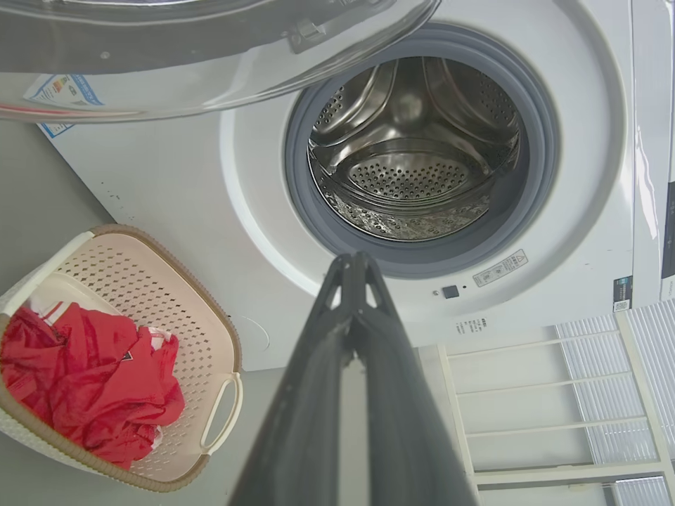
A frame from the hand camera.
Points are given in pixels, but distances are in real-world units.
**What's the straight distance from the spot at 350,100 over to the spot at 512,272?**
Looks like 51.2 cm.

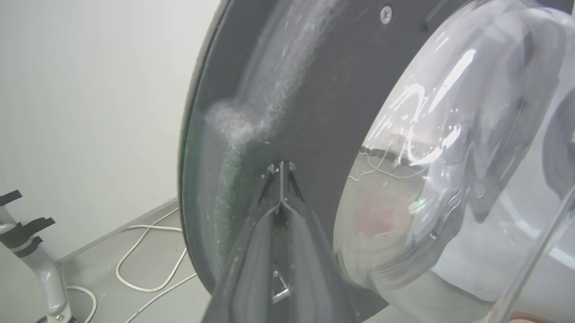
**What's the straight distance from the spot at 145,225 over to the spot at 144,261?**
Looks like 14.1 cm.

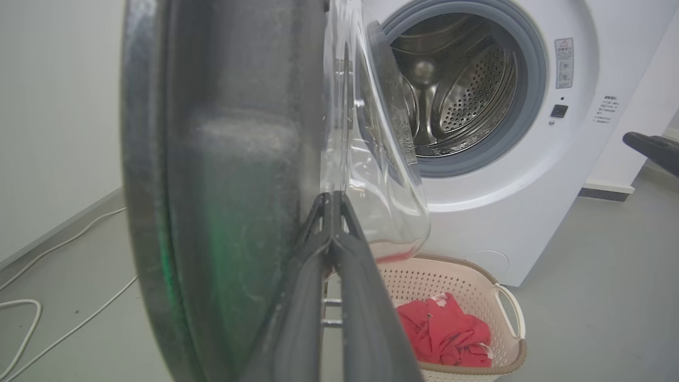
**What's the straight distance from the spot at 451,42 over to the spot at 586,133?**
Looks like 45.7 cm.

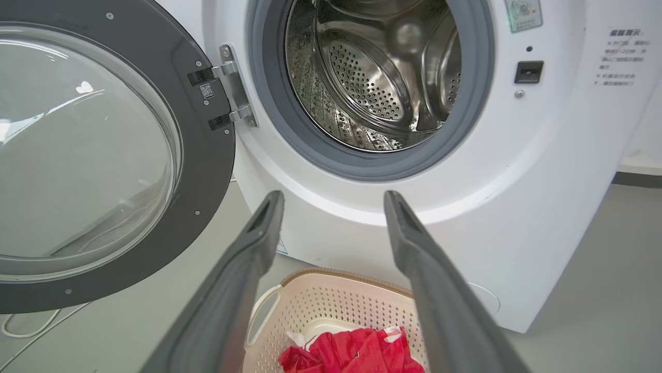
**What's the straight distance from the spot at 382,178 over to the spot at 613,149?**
Looks like 26.5 cm.

